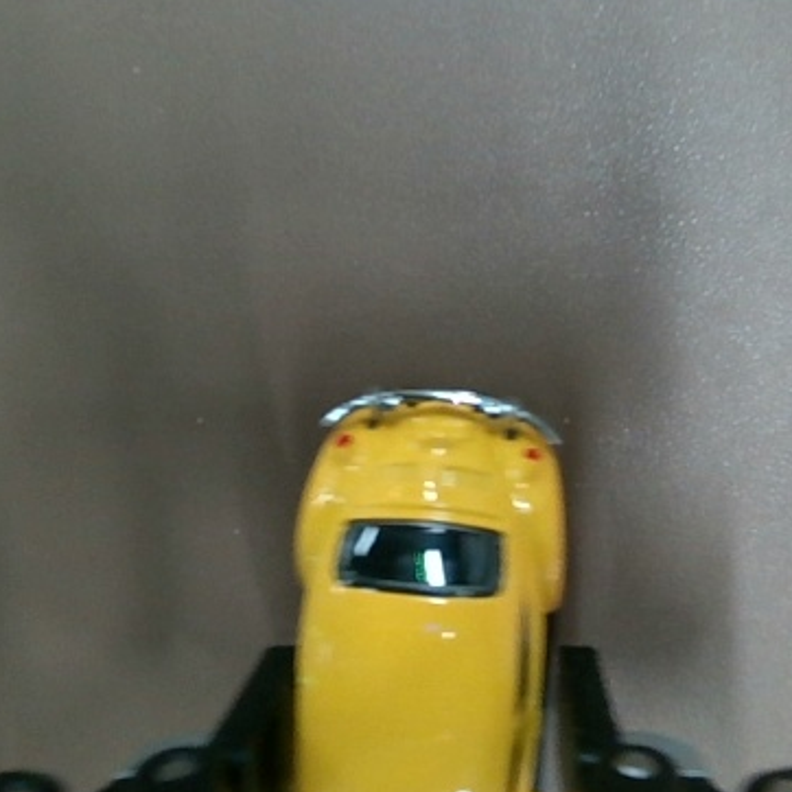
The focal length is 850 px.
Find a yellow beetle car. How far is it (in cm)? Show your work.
Location: (429, 519)
Endpoints: (301, 635), (546, 643)
Apparent size = sqrt((546 - 301)^2 + (643 - 635)^2) = 245 px
Real size ≈ 3.9 cm
Distance = focal length * real size / apparent size = 850 * 3.9 / 245 = 13.5 cm
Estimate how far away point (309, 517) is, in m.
0.136
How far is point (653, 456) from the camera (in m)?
0.151
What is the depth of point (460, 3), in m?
0.140
